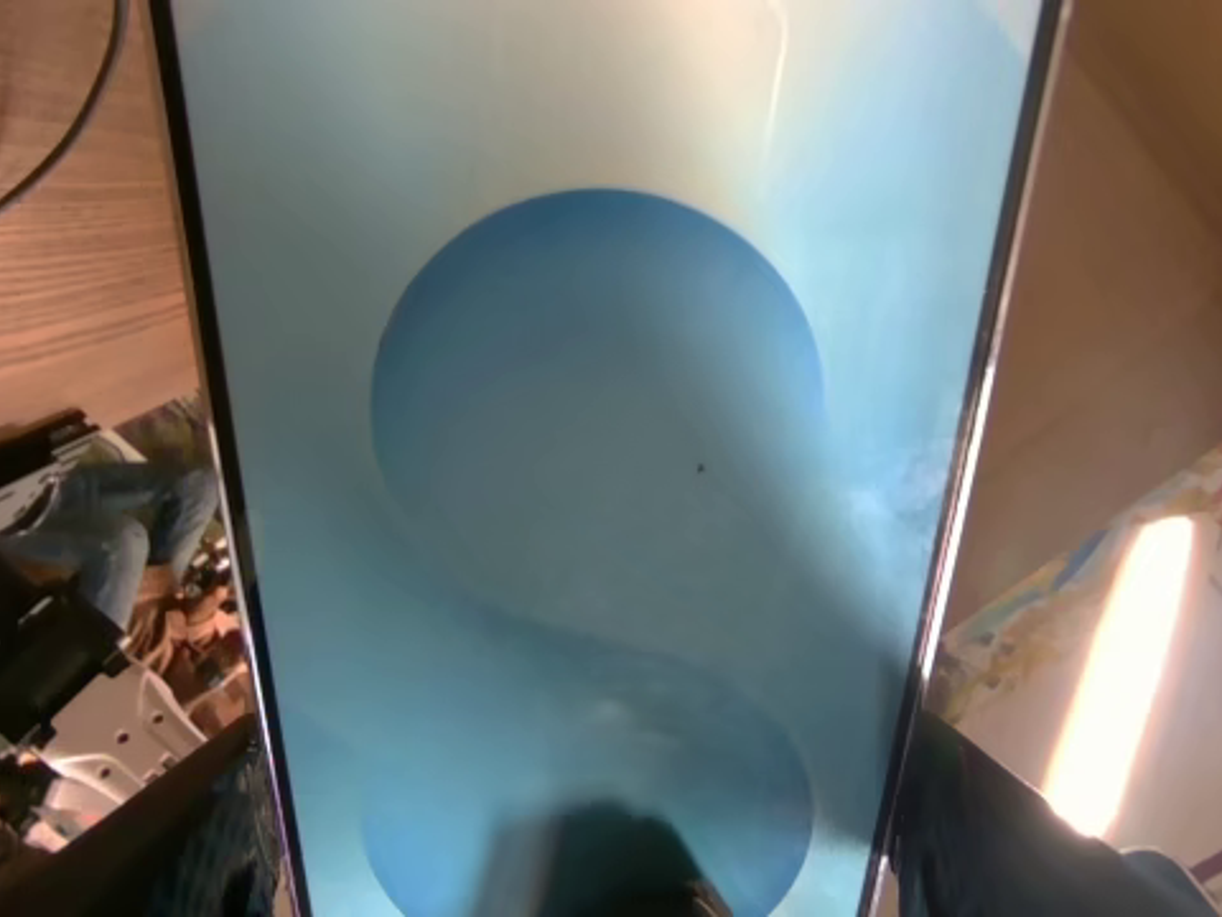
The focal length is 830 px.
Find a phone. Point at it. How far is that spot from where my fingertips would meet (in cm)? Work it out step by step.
Where the fingertips would meet: pixel (583, 753), depth ≈ 9.5 cm
Phone: pixel (599, 233), depth ≈ 6.9 cm
Ahead = object depth - fingertip depth = 6.9 - 9.5 = -2.6 cm
Right of the fingertips ≈ 0.2 cm
Down from the fingertips ≈ -5.3 cm
Straight-line distance = √(ahead² + right² + down²) = √((-2.6)² + 0.2² + (-5.3)²) = 5.9 cm
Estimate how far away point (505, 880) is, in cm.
9.2
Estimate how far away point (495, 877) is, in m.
0.09
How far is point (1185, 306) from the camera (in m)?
0.81
